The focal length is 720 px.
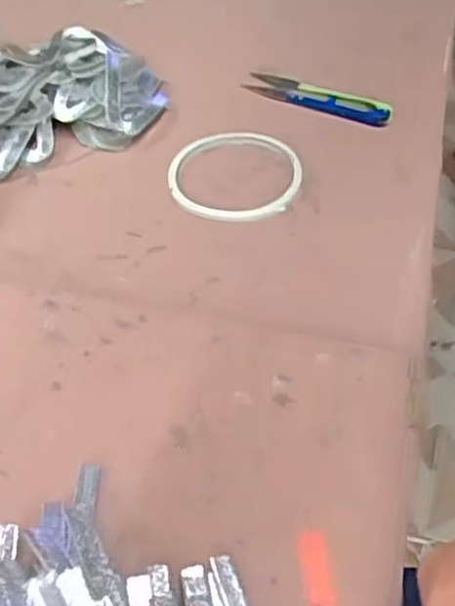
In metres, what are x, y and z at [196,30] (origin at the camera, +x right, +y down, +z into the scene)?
(-0.027, -0.237, 0.629)

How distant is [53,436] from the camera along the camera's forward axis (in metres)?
0.336

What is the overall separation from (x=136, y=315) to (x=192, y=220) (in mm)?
105

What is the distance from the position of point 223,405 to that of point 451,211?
1.308m

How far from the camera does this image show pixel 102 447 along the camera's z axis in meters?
0.332

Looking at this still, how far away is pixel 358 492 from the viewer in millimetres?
313

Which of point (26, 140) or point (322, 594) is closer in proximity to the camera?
point (322, 594)

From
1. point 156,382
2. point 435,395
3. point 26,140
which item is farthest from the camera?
point 435,395

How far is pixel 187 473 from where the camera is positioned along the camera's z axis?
1.063 ft

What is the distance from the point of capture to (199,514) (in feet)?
1.019

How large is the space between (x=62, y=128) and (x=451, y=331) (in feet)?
3.111

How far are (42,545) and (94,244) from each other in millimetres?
220

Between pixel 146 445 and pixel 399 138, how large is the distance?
0.307m

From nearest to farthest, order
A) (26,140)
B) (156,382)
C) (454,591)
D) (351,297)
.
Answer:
(454,591) < (156,382) < (351,297) < (26,140)

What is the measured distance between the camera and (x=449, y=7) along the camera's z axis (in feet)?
1.958

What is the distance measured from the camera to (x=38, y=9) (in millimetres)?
677

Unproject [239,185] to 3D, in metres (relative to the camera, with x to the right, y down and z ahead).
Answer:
(0.008, -0.080, 0.492)

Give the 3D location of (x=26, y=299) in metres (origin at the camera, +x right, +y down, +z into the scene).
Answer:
(-0.107, -0.002, 0.392)

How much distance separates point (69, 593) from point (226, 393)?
13.9cm

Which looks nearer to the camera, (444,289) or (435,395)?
(435,395)

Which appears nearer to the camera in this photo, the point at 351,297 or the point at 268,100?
the point at 351,297

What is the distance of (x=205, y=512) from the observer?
31.1cm

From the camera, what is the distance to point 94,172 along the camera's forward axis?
50.2 cm
